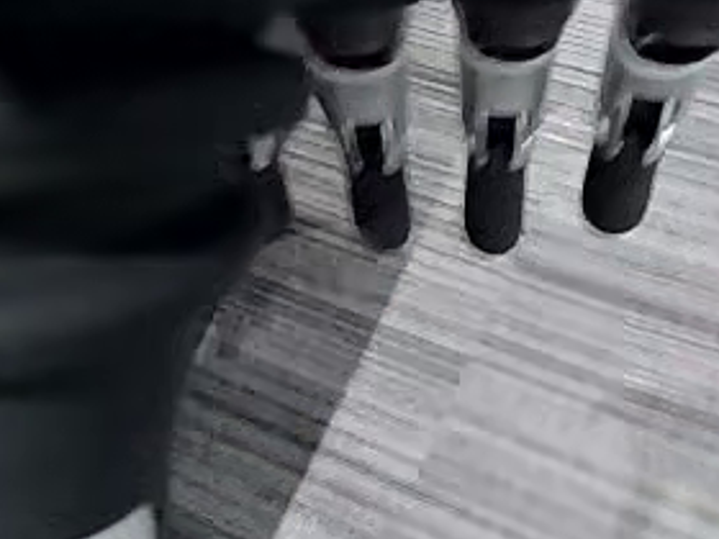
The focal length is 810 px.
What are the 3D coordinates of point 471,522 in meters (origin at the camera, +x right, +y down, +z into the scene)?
(0.081, 0.183, 0.568)

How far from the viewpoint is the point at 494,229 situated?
0.686ft

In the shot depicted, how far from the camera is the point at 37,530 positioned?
0.065 m

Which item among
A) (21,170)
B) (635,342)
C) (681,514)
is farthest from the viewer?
(635,342)

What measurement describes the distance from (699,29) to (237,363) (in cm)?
57.4

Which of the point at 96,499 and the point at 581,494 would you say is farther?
the point at 581,494

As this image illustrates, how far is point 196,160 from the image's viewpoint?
69 millimetres

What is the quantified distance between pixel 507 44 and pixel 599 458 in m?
0.463

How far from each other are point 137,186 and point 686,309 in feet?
1.941

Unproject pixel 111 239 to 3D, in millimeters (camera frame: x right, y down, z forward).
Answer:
(-18, -2, 63)

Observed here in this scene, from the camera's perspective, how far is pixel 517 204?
0.676 feet

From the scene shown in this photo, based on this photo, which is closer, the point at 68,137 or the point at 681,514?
the point at 68,137

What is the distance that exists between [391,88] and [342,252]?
525 mm

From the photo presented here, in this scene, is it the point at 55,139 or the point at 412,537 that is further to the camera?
the point at 412,537

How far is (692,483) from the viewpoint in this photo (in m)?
0.540

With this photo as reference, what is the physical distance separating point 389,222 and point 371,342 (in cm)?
45.4

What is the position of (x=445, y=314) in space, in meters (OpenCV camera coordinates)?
(0.068, 0.035, 0.643)

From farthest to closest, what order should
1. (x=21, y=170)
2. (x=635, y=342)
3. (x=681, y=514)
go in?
(x=635, y=342), (x=681, y=514), (x=21, y=170)

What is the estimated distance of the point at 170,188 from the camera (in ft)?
0.220

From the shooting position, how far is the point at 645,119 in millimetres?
163

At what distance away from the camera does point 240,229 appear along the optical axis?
0.077m

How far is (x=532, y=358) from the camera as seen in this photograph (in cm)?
60.9

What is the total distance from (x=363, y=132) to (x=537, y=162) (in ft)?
1.718
